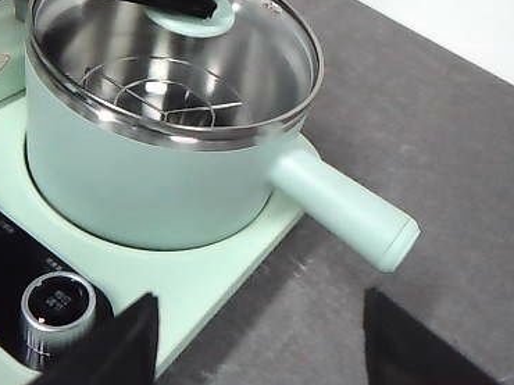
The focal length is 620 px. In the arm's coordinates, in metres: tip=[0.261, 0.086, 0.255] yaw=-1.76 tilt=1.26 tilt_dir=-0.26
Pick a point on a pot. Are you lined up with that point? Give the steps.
Pot: at (213, 146)
Going straight down, the gripper lands: below the picture
Offset right in the picture ≈ -0.005 m
Offset up in the picture ≈ 0.153 m
Picture right, in the arm's axes = (cos(yaw), sin(yaw)) = (cos(-1.76), sin(-1.76)) = (-0.188, -0.982)
Picture up, in the arm's axes = (-sin(yaw), cos(yaw)) = (0.982, -0.188)
Move = offset right × picture right + offset up × picture up = -0.005 × (-0.188, -0.982) + 0.153 × (0.982, -0.188) = (0.151, -0.024) m
Goal = tip + move = (0.261, 0.086) + (0.151, -0.024) = (0.412, 0.062) m
Length of the move = √(0.151² + (-0.024)²) = 0.153 m
Lined up (within 0.02 m)? 0.153 ≥ 0.02, so no
